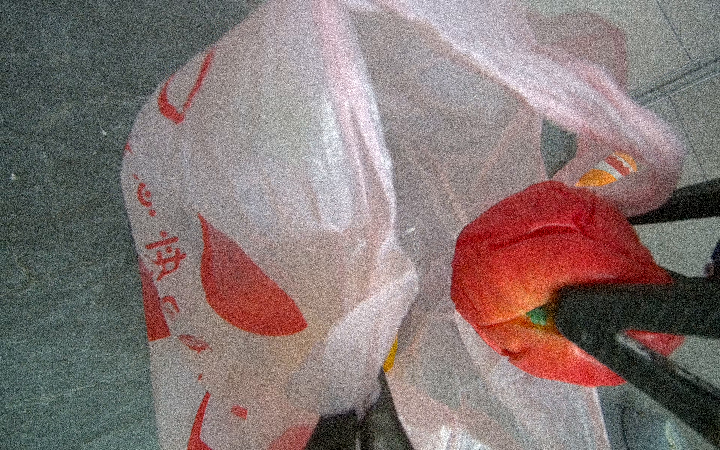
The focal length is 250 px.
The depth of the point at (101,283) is 17 centimeters.
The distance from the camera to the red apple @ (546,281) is 8 centimeters.
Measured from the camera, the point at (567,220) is 8 centimeters away.
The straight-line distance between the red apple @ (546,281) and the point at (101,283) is 25 centimeters.
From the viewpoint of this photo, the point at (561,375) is 9 centimeters away.
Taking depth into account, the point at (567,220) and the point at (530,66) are 5 centimeters apart.
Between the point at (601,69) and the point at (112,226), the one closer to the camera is the point at (601,69).
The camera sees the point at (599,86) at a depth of 7 centimeters.
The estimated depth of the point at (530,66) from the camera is 7 centimeters.
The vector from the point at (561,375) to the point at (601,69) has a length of 9 centimeters.
